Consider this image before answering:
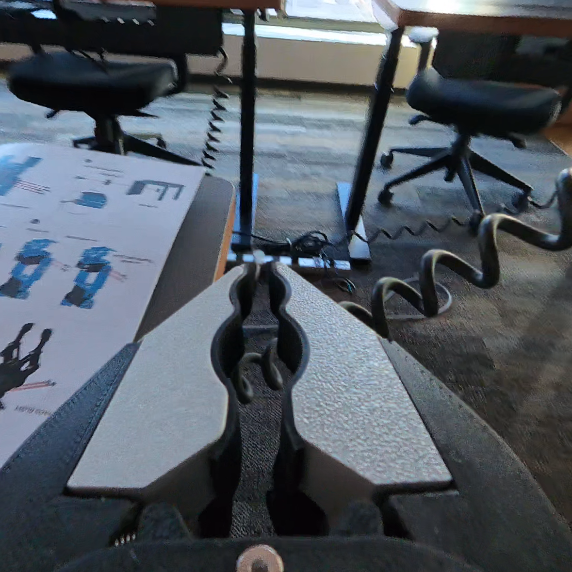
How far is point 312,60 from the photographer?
8.938ft

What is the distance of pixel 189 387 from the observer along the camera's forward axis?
0.08m

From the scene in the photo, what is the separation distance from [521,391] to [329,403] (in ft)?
3.95

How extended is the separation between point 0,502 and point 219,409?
3.8 cm

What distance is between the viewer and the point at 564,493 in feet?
2.90

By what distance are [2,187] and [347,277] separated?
113.4cm

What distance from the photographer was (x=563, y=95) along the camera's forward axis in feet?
4.98

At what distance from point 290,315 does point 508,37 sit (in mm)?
1085

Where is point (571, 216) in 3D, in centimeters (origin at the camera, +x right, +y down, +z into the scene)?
(15.9, -3.8, 23.0)

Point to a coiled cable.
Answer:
(489, 253)

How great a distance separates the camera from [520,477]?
2.61 inches

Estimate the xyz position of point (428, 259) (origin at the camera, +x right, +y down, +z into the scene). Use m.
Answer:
(0.096, -0.017, 0.272)

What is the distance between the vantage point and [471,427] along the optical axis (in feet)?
0.25

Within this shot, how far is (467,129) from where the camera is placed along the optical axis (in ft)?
5.08

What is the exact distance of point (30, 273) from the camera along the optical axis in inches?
9.39
